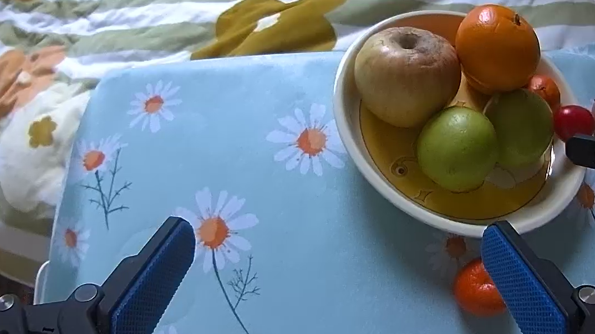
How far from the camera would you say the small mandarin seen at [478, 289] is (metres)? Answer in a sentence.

Seen from the camera, the small mandarin seen at [478, 289] lies at a depth of 0.166 metres.

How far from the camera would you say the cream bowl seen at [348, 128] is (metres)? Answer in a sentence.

Seen from the camera, the cream bowl seen at [348, 128] lies at a depth of 0.216 metres.

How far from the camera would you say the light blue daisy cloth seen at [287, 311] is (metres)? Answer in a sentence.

Seen from the camera, the light blue daisy cloth seen at [287, 311] lies at a depth of 0.182 metres.

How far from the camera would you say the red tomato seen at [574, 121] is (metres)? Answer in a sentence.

Seen from the camera, the red tomato seen at [574, 121] lies at a depth of 0.206 metres.

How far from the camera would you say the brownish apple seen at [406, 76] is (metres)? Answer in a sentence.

Seen from the camera, the brownish apple seen at [406, 76] lies at a depth of 0.201 metres.

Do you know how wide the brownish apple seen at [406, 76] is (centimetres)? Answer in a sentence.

The span of the brownish apple seen at [406, 76] from edge to edge is 6.6 centimetres.

